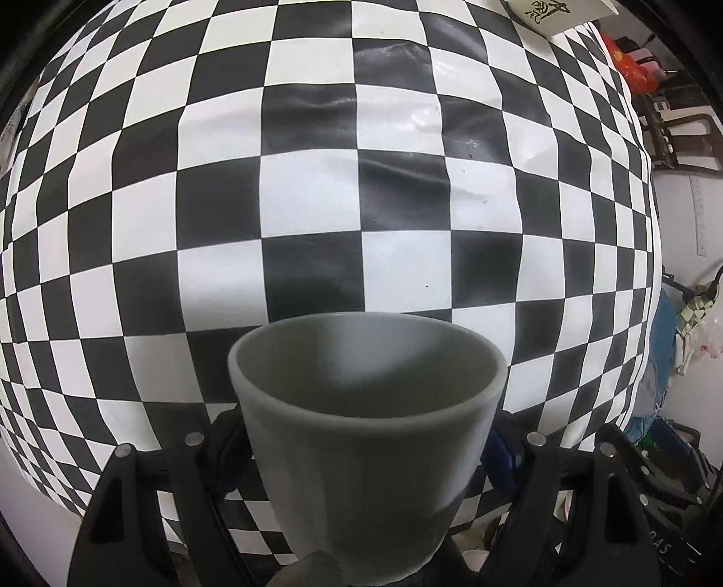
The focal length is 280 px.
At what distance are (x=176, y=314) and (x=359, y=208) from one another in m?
0.10

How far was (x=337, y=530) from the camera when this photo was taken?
0.06 m

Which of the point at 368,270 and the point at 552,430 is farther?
the point at 552,430

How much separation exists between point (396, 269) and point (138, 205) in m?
0.14

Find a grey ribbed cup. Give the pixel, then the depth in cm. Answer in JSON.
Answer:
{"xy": [366, 433], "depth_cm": 4.8}

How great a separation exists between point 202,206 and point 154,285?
0.154 ft

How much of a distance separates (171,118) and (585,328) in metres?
0.31

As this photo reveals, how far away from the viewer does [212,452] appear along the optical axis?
6.8 centimetres

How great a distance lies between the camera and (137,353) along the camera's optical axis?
0.11 metres

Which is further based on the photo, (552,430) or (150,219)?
(552,430)

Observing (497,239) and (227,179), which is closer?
(227,179)

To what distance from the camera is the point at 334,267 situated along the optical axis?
0.12m

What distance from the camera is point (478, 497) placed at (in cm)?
17.8

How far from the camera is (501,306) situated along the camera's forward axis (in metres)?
0.15

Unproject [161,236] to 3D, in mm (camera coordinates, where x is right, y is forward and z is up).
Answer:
(-98, 107, 34)

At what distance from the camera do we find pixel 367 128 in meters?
0.12

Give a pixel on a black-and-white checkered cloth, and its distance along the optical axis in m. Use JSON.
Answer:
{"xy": [316, 190], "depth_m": 0.117}

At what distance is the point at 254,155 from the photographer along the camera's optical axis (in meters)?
0.11

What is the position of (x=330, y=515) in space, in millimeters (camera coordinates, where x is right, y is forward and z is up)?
(-9, 58, -55)
